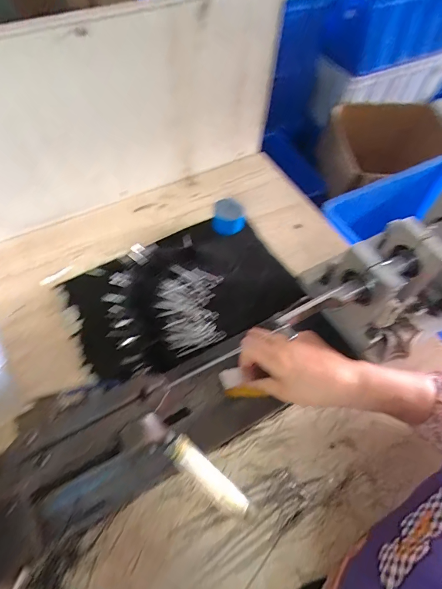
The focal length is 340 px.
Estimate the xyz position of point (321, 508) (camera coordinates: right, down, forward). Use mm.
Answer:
(111, 236, 372)

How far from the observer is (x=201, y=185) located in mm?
628

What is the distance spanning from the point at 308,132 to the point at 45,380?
1372mm

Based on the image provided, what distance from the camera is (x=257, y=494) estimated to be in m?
0.381

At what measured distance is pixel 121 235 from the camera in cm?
56.1

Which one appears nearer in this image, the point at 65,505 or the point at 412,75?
the point at 65,505

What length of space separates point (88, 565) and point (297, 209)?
566 mm

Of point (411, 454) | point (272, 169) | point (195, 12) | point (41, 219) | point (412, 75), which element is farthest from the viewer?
point (412, 75)

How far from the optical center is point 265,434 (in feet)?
1.352

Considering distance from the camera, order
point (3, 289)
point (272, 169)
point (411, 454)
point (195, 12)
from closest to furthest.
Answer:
point (411, 454), point (195, 12), point (3, 289), point (272, 169)

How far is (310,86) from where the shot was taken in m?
1.193

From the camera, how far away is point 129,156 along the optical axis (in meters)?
0.557

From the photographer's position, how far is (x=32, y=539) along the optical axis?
0.317 m

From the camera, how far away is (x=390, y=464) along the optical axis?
0.394 meters

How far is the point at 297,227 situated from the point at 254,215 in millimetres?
78

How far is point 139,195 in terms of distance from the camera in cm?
60.0

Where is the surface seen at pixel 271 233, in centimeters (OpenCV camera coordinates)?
(8.5, -10.2, 56.8)

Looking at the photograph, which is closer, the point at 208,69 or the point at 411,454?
the point at 411,454

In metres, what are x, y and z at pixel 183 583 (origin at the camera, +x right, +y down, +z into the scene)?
(-0.037, 0.287, 0.334)

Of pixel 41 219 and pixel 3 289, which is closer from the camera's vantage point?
pixel 3 289

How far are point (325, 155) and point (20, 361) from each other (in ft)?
4.726

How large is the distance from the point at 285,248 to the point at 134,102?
0.321 metres

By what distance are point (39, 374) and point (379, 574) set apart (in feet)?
1.342
